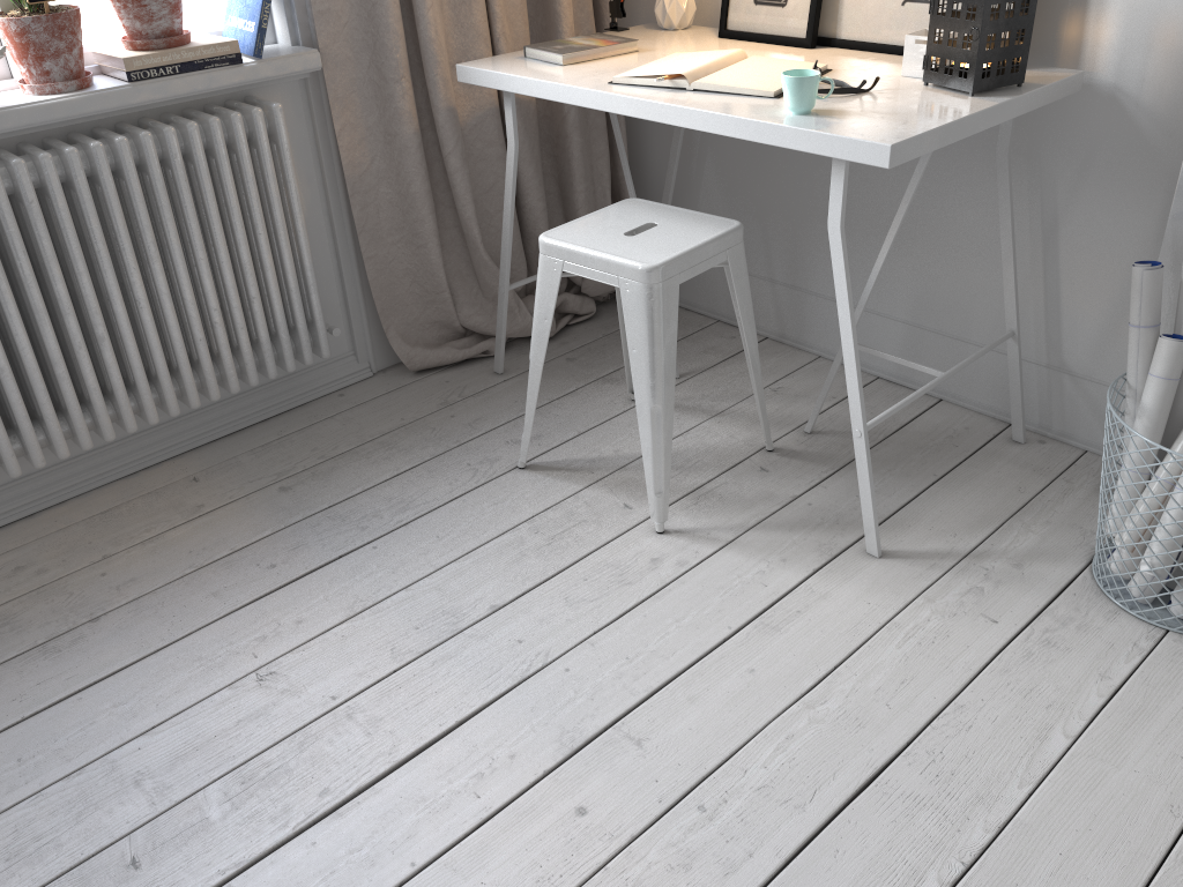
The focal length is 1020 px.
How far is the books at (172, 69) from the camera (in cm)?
210.2
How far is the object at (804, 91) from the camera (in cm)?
171.2
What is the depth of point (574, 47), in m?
2.249
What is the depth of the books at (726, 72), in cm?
198.2
